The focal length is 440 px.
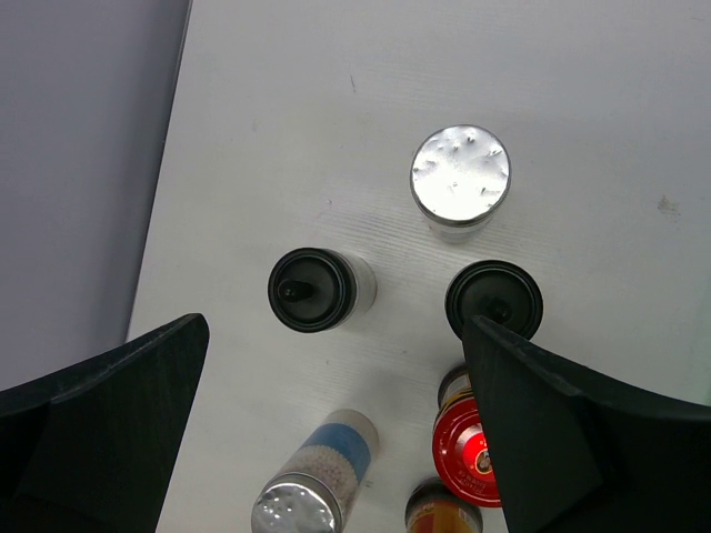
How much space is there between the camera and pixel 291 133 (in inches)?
16.93

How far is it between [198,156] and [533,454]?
0.443 metres

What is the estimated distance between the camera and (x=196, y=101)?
0.455 meters

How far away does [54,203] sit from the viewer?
39.0 centimetres

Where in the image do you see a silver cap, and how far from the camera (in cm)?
(461, 178), 24.9 cm

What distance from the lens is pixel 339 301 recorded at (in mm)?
305

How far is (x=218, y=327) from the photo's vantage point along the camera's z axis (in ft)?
1.456

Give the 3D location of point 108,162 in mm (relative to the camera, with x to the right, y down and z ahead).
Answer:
(-246, -113, 436)

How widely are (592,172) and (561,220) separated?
0.156ft

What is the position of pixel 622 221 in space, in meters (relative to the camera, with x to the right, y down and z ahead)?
(0.229, -0.044, 0.362)

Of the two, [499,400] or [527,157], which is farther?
[527,157]

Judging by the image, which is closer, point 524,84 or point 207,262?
point 524,84

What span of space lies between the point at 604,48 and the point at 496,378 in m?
0.380

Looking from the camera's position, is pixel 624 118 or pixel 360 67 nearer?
pixel 624 118

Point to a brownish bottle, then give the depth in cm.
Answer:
[444,513], 33.0 cm

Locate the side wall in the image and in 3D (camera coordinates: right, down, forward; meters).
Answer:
(78, 167), at (-0.257, -0.101, 0.405)

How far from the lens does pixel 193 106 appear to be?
455 mm

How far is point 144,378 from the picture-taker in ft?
0.352

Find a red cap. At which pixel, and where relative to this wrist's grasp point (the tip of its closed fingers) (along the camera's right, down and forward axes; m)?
(467,450), offset (0.074, 0.088, 0.106)

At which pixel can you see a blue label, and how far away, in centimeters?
(344, 442), 33.9 centimeters

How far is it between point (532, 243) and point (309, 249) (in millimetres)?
200

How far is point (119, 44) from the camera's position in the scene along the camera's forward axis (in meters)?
0.419
